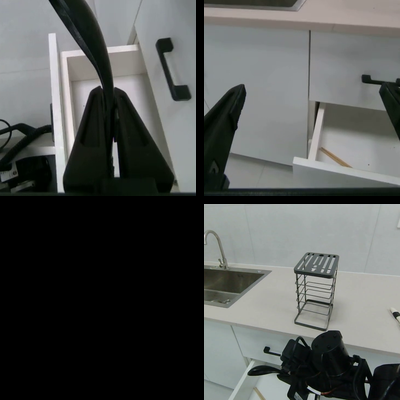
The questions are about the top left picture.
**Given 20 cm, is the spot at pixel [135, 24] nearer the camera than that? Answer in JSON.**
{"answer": false}

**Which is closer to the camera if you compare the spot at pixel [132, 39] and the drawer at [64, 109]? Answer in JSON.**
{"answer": "drawer at [64, 109]"}

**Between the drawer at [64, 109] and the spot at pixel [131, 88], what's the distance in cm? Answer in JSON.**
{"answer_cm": 25.2}

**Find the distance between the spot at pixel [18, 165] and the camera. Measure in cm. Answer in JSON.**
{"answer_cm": 65.6}

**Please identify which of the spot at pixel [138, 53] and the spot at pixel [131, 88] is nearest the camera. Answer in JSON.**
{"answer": "spot at pixel [138, 53]"}

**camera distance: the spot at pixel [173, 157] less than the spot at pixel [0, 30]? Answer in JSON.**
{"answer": true}

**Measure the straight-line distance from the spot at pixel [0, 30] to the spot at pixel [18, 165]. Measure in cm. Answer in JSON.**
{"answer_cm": 92.5}

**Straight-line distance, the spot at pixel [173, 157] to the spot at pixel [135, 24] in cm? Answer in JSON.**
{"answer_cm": 30.9}

